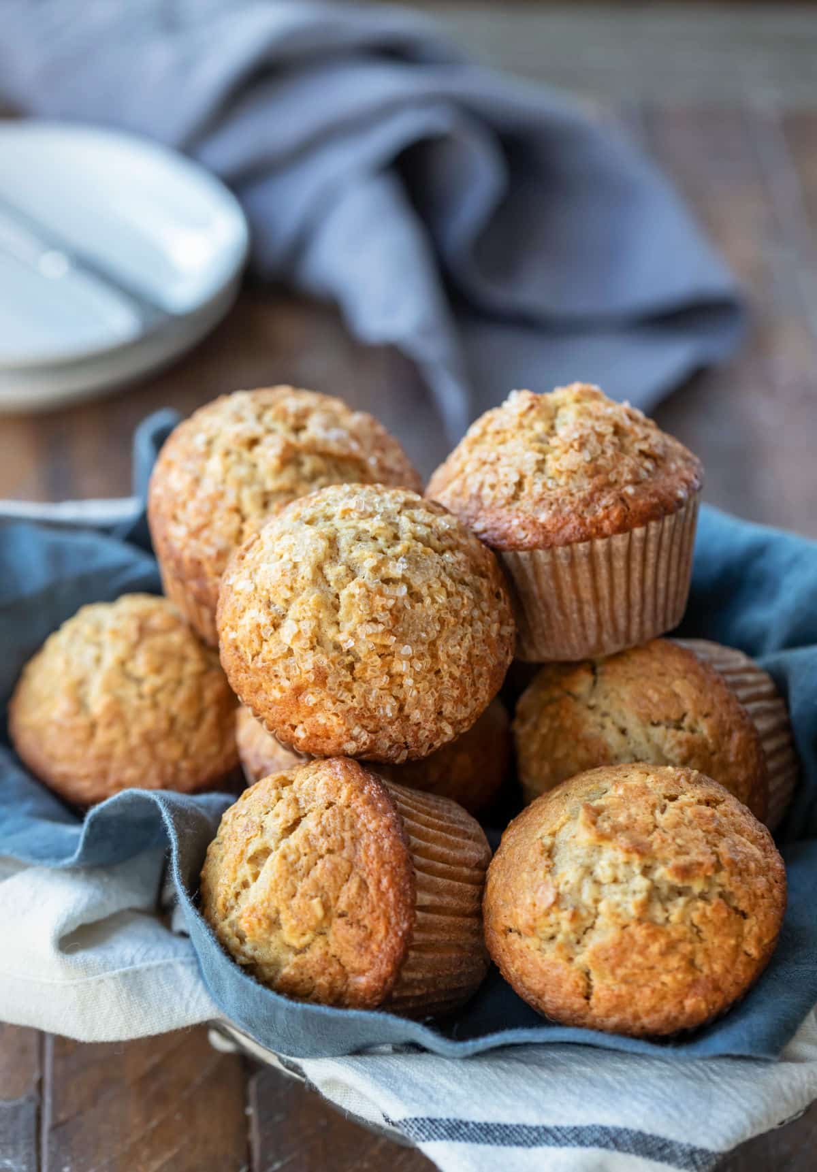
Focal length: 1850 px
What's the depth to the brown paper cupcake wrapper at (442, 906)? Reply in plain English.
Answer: It's about 46.6cm away.
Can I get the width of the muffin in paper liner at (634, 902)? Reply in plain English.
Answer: Somewhere near 7.3cm.
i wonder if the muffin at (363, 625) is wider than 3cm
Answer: yes
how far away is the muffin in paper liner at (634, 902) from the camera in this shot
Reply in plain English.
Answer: Around 43.9cm.
